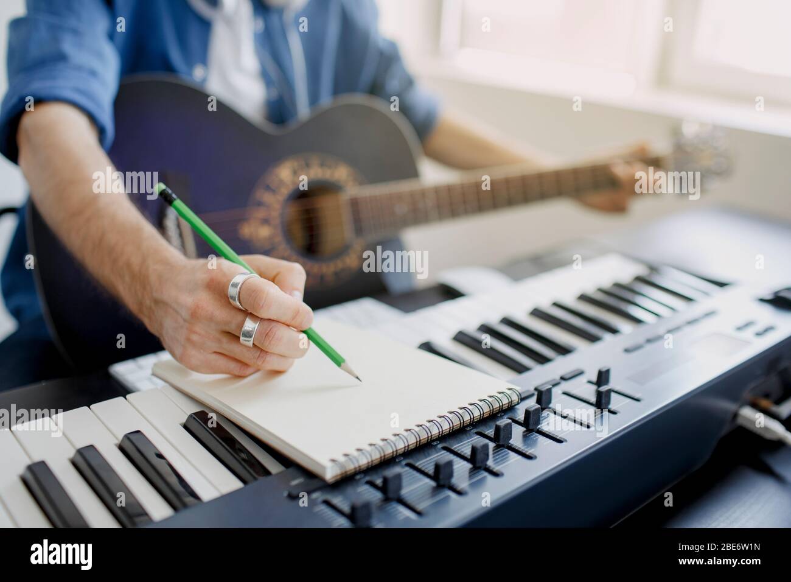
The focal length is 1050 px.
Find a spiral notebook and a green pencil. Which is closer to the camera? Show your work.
Spiral notebook: at (347, 403), depth ~ 67.5 cm
Green pencil: at (239, 261), depth ~ 74.5 cm
Compare the depths: 67.5 < 74.5
Closer to the camera: spiral notebook
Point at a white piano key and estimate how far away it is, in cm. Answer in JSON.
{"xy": [137, 422], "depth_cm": 66.2}
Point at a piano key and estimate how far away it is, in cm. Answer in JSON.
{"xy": [227, 425], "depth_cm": 66.3}
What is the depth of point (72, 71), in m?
0.964
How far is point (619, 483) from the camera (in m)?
0.675
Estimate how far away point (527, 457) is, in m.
0.626
